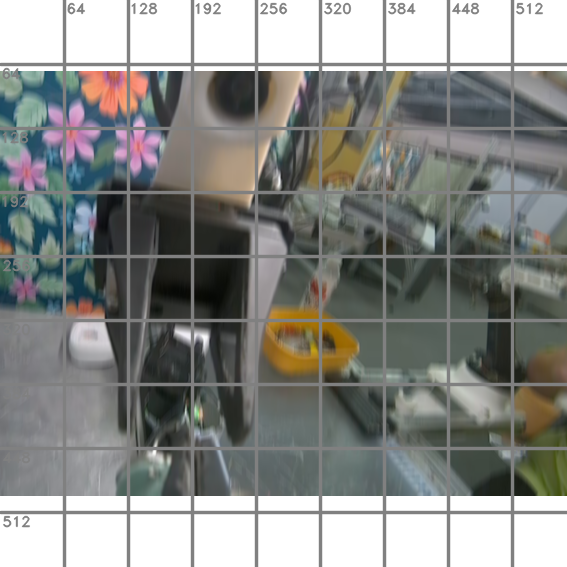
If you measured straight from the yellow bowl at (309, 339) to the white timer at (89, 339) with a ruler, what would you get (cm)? 53.7 cm.
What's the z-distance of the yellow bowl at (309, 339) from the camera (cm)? 86.2 cm.
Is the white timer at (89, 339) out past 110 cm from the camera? No.
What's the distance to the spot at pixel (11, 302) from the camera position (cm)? 57.7 cm.
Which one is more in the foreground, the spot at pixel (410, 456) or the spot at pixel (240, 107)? The spot at pixel (240, 107).
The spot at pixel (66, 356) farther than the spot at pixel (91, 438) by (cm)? 8.7 cm.
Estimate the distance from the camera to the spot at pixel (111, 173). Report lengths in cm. 56.7 cm.
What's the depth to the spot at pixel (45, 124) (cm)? 47.6 cm.
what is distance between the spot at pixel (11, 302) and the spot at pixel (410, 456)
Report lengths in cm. 87.1 cm.
